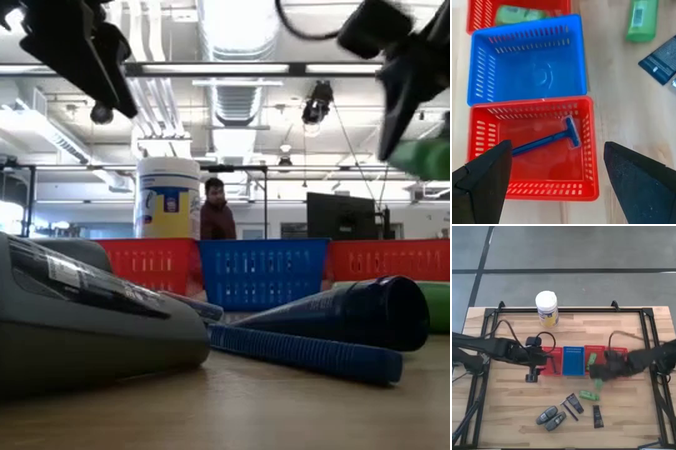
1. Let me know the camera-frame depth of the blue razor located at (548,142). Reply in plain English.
The camera is separated from the blue razor located at (548,142) by 271 millimeters.
